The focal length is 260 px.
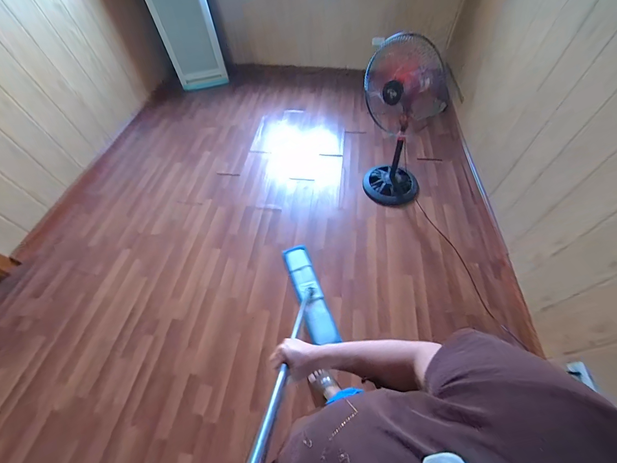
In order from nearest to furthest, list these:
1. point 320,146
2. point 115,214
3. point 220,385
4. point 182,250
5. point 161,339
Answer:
1. point 220,385
2. point 161,339
3. point 182,250
4. point 115,214
5. point 320,146

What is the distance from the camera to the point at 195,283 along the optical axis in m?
1.55

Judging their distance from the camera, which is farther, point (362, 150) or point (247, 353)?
point (362, 150)

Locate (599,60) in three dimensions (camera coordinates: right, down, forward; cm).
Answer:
(111.9, -65.8, 100.8)

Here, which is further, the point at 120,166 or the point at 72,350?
the point at 120,166

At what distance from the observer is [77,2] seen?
5.851 feet

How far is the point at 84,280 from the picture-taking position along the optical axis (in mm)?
1601

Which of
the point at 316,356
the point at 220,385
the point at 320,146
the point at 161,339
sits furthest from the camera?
the point at 320,146

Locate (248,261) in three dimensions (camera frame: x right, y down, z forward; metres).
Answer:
(-0.365, 0.187, 1.609)

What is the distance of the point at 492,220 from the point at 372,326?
3.324 feet

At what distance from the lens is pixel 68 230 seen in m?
1.78

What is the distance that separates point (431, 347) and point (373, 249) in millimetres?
1256

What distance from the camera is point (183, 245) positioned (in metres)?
1.67

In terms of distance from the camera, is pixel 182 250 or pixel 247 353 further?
pixel 182 250

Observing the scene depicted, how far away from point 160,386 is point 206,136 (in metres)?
1.85

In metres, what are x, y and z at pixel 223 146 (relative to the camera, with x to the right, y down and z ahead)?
(-0.724, -0.717, 2.221)

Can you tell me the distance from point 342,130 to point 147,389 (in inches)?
88.88

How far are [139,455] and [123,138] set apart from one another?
2.23 metres

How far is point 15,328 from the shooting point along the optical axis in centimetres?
144.8

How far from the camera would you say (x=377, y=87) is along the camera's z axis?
1418 millimetres

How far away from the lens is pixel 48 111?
1706 mm

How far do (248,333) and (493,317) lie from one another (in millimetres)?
1262

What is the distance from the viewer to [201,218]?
177.5 centimetres
